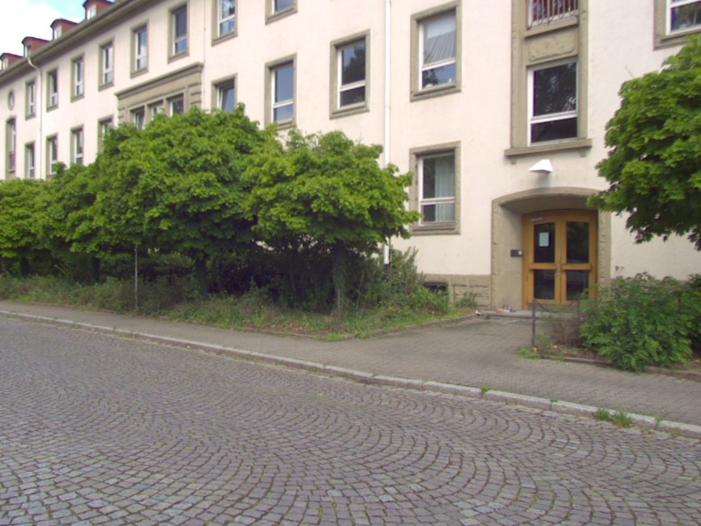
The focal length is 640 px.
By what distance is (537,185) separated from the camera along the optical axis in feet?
48.5

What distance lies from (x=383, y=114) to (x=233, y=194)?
17.9 feet

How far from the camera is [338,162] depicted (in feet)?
39.6

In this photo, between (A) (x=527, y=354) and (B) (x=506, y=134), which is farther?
(B) (x=506, y=134)

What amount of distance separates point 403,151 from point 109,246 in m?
8.93

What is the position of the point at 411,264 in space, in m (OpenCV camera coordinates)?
(1.57, 0.04, 16.99)

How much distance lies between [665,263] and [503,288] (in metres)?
3.47

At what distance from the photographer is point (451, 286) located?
16.2 metres

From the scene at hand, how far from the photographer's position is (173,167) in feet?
46.6

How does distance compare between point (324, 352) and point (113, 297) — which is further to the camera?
point (113, 297)

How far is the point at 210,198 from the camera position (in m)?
13.8

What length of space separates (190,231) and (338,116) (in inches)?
257

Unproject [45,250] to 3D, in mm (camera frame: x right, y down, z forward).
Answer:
(-11572, -457, 23297)

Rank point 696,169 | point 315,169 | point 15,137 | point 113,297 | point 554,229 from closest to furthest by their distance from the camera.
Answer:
point 696,169 → point 315,169 → point 113,297 → point 554,229 → point 15,137

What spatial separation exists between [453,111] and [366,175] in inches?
196

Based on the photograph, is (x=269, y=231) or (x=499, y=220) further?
(x=499, y=220)

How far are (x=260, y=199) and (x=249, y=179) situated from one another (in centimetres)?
164

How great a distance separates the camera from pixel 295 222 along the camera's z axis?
11712 mm

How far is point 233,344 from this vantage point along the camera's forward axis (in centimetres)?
1162

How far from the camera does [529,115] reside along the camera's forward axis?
598 inches

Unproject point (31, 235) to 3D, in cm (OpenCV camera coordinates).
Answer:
(-1165, -96, 2239)

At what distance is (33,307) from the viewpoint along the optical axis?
1987 centimetres

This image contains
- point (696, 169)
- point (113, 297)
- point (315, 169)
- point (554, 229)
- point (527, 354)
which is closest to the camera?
point (696, 169)
